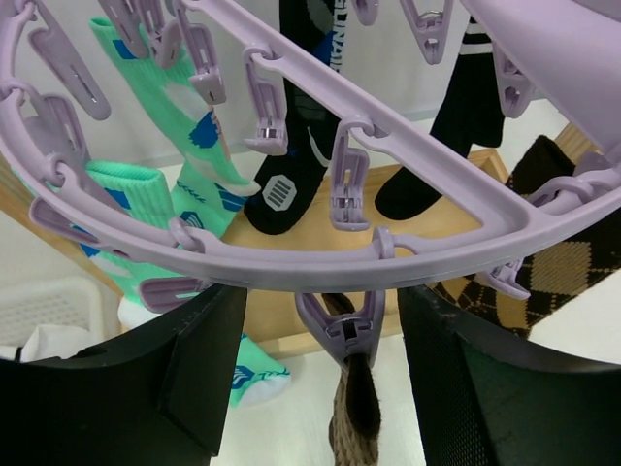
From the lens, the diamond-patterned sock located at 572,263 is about 7.8 inches away.
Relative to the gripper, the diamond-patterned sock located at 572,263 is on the right.
